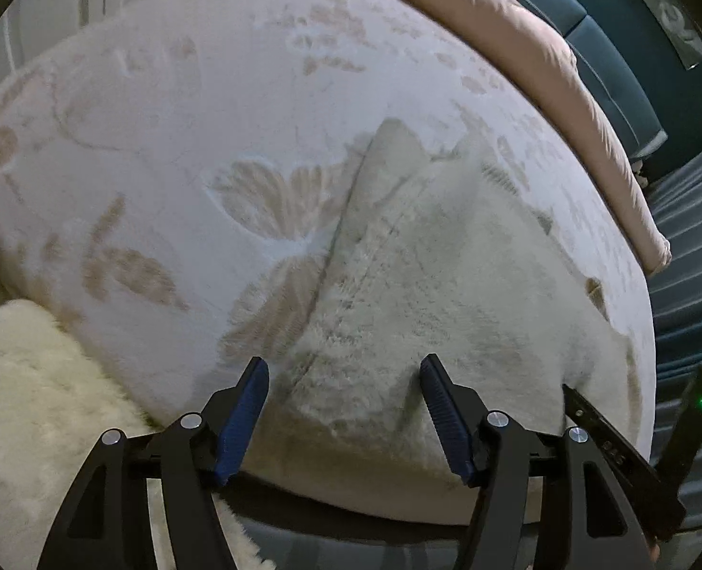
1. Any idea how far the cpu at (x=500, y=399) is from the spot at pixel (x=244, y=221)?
I can't tell, because I don't see any cpu.
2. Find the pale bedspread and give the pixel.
(x=177, y=111)
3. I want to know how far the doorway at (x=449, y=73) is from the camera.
The camera can't see the doorway from here.
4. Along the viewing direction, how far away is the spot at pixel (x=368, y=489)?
roughly 12.2 centimeters
